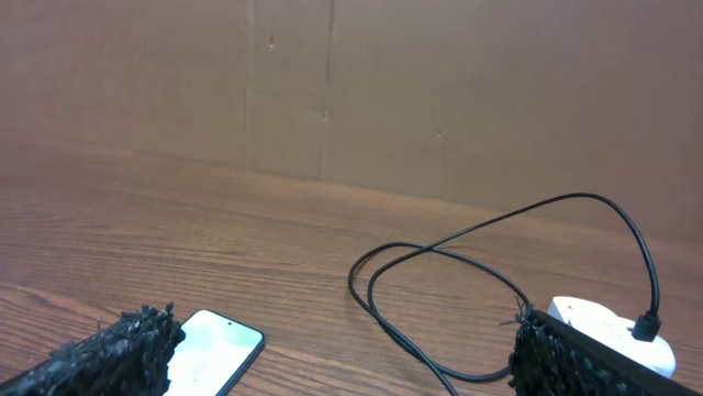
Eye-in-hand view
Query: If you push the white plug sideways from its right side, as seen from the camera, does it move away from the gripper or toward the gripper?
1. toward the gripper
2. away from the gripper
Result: 1. toward the gripper
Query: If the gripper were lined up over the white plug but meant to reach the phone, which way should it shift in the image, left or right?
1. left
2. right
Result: 1. left
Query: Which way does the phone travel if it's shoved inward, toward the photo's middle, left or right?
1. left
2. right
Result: 2. right
